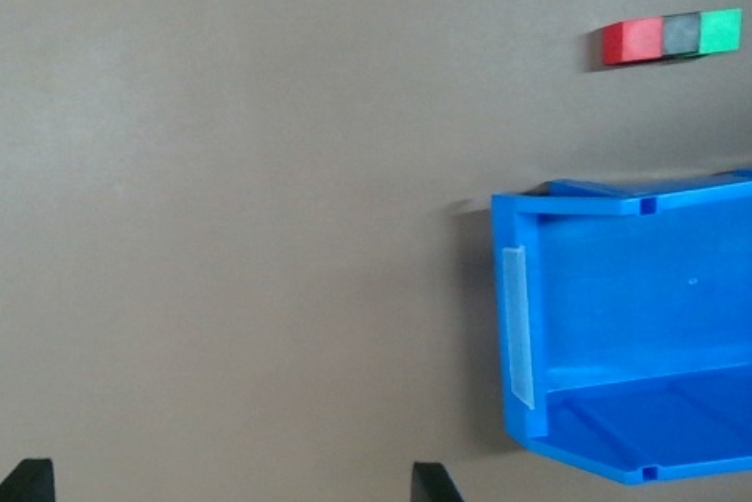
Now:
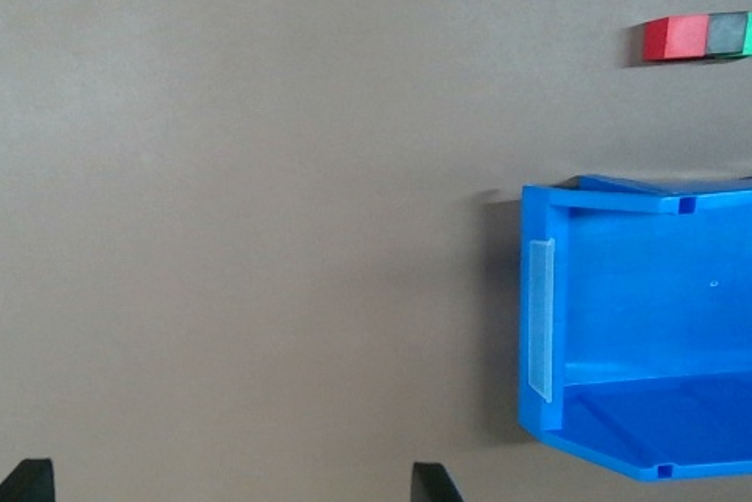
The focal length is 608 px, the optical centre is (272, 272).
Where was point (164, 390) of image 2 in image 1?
[151, 416]
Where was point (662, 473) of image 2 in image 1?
[647, 475]
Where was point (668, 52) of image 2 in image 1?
[625, 55]
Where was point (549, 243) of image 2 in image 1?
[520, 250]
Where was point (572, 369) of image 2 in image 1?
[557, 374]
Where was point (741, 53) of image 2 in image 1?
[698, 53]
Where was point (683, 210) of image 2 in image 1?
[645, 211]
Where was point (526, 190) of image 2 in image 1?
[494, 198]
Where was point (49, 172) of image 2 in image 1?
[25, 208]
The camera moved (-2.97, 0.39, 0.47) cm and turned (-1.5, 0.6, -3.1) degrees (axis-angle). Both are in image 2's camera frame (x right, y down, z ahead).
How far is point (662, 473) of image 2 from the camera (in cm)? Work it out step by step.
Same point in image 1: (647, 475)
Lens distortion: small
Without the rotation = (647, 475) rotated by (1.5, -0.6, 3.1) degrees = (624, 476)
Disparity in x = 624 - 662 = -38 px
Pixels from centre = 624 - 272 = 352 px
Depth = (focal length * move right - pixels from centre * move ahead) / disparity = (608 * (-2.97) - 352 * 0.47) / (-38) = (-1805.76 - 165.44) / (-38) = -1971.2 / (-38) = 51.9 cm
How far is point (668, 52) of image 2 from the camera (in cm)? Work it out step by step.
Same point in image 1: (625, 55)
Lens distortion: small
Without the rotation = (625, 55) rotated by (1.5, -0.6, 3.1) degrees = (631, 58)
Disparity in x = 631 - 668 = -37 px
Pixels from centre = 631 - 272 = 359 px
Depth = (focal length * move right - pixels from centre * move ahead) / disparity = (608 * (-2.97) - 359 * 0.47) / (-37) = (-1805.76 - 168.73) / (-37) = -1974.49 / (-37) = 53.4 cm
